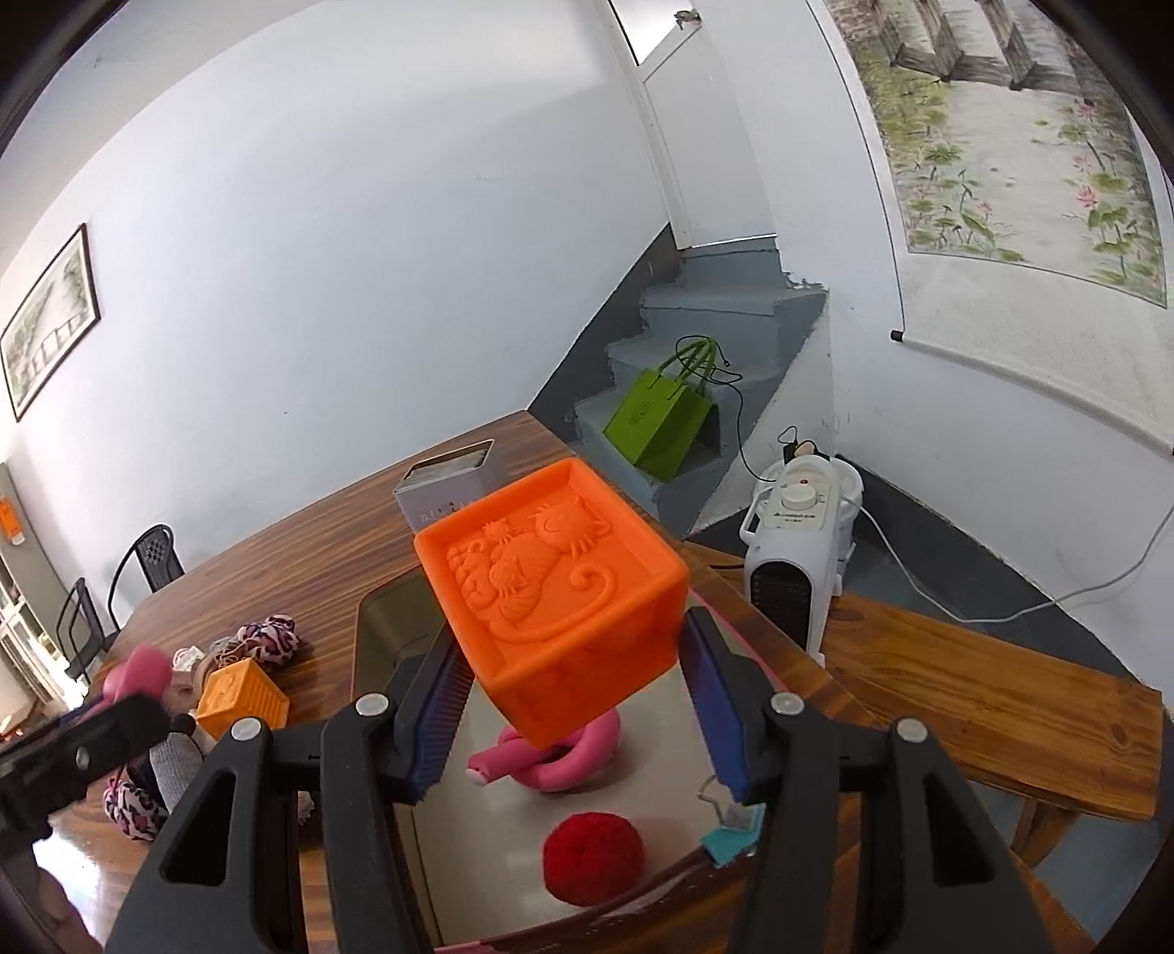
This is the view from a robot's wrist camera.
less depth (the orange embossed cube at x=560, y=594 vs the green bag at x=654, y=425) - The orange embossed cube.
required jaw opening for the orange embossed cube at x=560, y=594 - 50 millimetres.
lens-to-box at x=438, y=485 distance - 436 millimetres.
